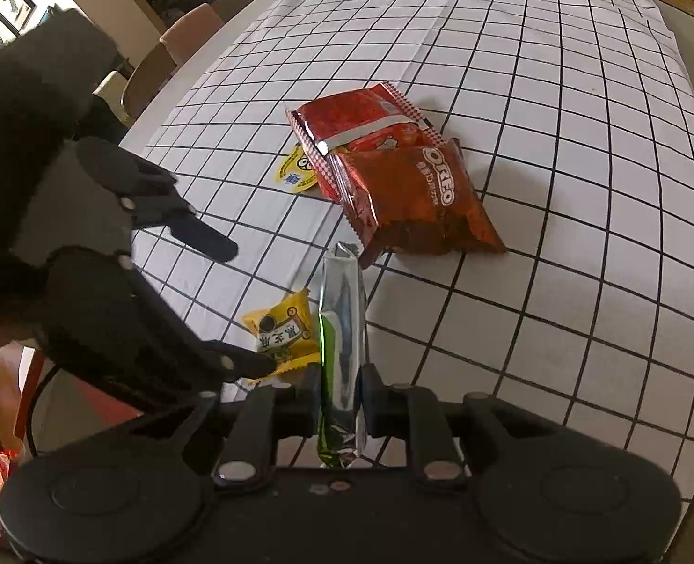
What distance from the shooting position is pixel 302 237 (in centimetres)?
26.3

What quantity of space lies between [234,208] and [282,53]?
26.8 cm

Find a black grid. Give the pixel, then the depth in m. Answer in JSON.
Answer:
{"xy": [559, 112], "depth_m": 0.234}

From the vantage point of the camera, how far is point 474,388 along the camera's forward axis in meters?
0.185

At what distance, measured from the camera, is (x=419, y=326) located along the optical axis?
210mm

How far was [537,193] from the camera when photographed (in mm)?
216

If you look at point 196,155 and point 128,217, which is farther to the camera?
point 196,155

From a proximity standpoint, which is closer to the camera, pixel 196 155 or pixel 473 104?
pixel 473 104

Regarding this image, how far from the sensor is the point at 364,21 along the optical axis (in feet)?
1.236

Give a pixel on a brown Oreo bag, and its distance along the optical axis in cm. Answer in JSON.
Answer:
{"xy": [414, 201], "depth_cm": 19.3}

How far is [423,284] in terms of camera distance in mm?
219

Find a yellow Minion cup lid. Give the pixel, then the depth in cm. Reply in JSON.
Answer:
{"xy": [293, 172], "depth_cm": 27.8}

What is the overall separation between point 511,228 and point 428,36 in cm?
26.9

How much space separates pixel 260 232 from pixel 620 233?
0.905ft

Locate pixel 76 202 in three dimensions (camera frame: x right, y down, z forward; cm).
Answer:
(-11.3, -3.4, 11.0)

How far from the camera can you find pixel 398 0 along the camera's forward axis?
38.2 cm

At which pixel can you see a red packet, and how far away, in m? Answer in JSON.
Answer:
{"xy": [354, 116], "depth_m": 0.241}

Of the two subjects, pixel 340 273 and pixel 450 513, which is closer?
pixel 450 513

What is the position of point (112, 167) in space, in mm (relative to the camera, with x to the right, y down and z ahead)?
(-121, -60, 143)

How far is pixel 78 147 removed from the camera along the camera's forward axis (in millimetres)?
122

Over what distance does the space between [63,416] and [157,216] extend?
19.3 cm
